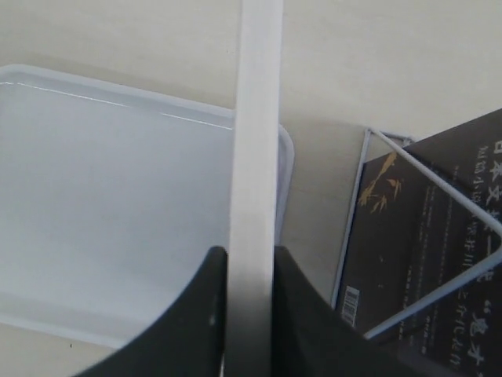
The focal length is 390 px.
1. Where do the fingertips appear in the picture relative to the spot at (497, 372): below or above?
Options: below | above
above
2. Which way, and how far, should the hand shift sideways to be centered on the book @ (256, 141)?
0.2 centimetres right.
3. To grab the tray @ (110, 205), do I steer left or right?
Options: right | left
left
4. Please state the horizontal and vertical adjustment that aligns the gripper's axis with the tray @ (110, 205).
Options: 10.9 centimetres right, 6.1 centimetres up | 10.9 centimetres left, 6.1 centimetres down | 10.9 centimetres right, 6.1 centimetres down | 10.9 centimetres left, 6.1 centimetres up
10.9 centimetres left, 6.1 centimetres down
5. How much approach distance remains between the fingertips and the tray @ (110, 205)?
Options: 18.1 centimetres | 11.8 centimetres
18.1 centimetres
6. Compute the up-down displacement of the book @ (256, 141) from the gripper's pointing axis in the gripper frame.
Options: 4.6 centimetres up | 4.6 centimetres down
4.6 centimetres up
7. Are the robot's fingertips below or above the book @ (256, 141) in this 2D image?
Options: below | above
below
